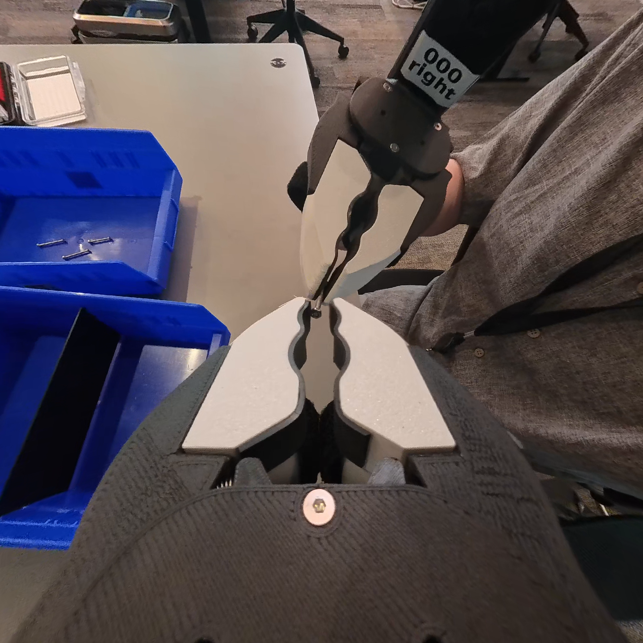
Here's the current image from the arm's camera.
**How far does the grey table seen at <226, 156> sit from the spot at pixel <460, 102> (meters)?**
1.980

**The spot at pixel <460, 102> or the grey table seen at <226, 156>, which one's closer?**
grey table seen at <226, 156>

**I want to know how far the spot at pixel <39, 147> is from the camera. In meters, please.**
0.375

**From the camera, how far is the spot at pixel <137, 171> (meters)?**
0.414

**What is the distance between the camera and the spot at pixel <144, 206> (meters)?**
0.445

**Which object lies further away from the lens, the spot at pixel <524, 387> or the spot at pixel <62, 7>?**
spot at pixel <62, 7>

**distance from the spot at pixel <144, 206> to the spot at pixel <500, 217> (meters)?**
0.521

